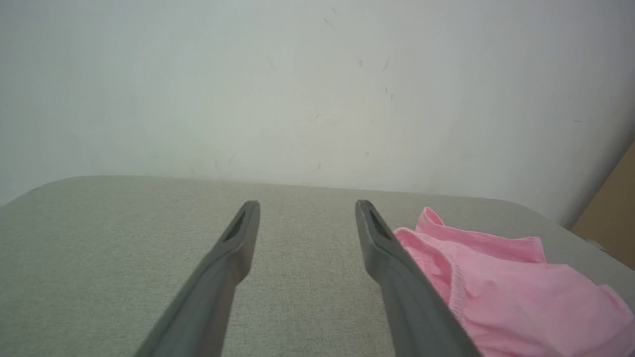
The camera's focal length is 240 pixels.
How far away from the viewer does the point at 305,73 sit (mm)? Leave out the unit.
543
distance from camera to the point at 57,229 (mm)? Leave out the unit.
287
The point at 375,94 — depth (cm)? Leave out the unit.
58.6
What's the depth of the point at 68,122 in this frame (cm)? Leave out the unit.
51.1
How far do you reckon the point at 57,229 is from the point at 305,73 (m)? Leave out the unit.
0.485
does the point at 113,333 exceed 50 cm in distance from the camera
no
